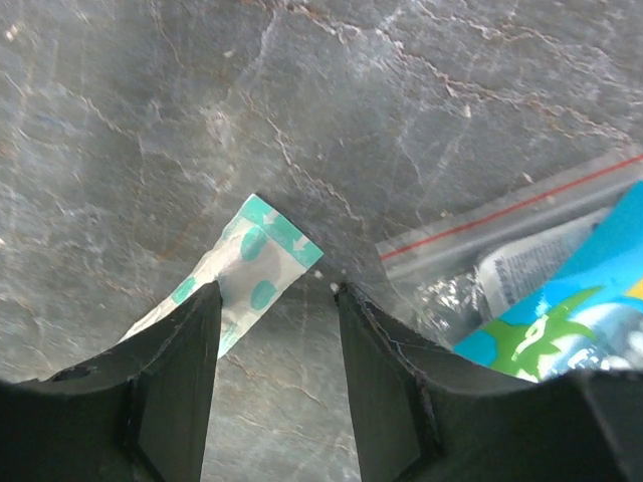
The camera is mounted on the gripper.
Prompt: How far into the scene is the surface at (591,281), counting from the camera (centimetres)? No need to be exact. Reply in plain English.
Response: The distance from the camera to the surface at (591,281) is 13 centimetres.

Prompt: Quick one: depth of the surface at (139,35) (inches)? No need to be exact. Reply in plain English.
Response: From the lens, the surface at (139,35) is about 5 inches away.

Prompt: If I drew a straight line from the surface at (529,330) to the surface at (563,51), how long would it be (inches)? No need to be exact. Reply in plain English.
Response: Taking depth into account, the surface at (529,330) and the surface at (563,51) are 3 inches apart.

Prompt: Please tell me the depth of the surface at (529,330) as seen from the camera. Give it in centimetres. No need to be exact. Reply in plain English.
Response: In this image, the depth of the surface at (529,330) is roughly 13 centimetres.

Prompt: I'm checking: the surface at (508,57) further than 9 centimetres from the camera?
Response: yes

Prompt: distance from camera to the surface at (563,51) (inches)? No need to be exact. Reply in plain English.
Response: The distance from the camera to the surface at (563,51) is 6 inches.

